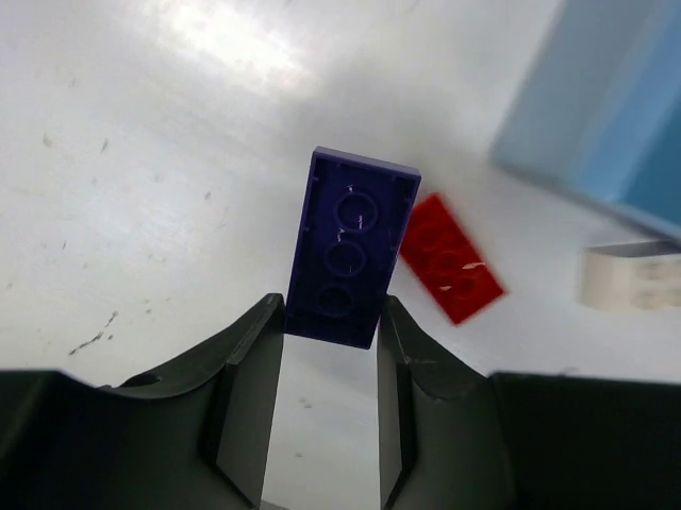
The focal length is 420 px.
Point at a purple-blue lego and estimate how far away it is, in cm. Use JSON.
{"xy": [360, 197], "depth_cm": 13.7}
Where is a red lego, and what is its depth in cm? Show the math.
Location: (438, 250)
Endpoints: (419, 277), (471, 242)
Apparent size = √((471 - 419)² + (277 - 242)²) = 63 px
Physical size ≈ 2.9 cm
Depth = focal length · physical size / apparent size = 420 · 2.9 / 63 = 19.3 cm
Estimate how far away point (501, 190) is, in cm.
20.6
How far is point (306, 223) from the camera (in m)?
0.14
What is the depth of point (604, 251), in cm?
21.3
